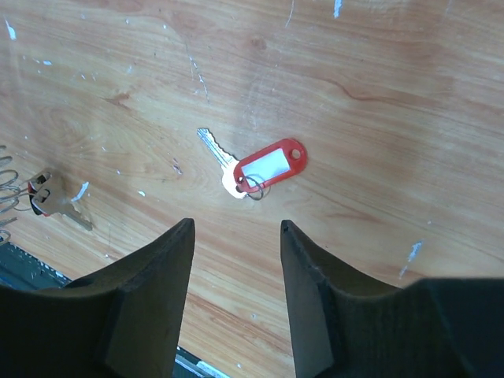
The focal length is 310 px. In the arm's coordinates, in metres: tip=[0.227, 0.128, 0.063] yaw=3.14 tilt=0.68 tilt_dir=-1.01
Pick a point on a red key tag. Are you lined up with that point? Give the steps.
Red key tag: pixel (279, 161)
Spot straight below the gripper: (271, 195)
Gap right in the image ≈ 0.005 m
Gap up in the image ≈ 0.023 m
Image right, in the arm's axes = (cos(yaw), sin(yaw)) = (cos(3.14), sin(3.14)) = (-1.000, 0.002)
Image up, in the arm's axes = (-sin(yaw), cos(yaw)) = (-0.002, -1.000)
Move = gap right × image right + gap up × image up = 0.005 × (-1.000, 0.002) + 0.023 × (-0.002, -1.000) = (-0.005, -0.023) m
Goal = tip + move = (0.227, 0.128) + (-0.005, -0.023) = (0.222, 0.105) m
Distance to move = √((-0.005)² + (-0.023)²) = 0.024 m
Lined up (within 0.02 m)? 0.024 ≥ 0.02, so no
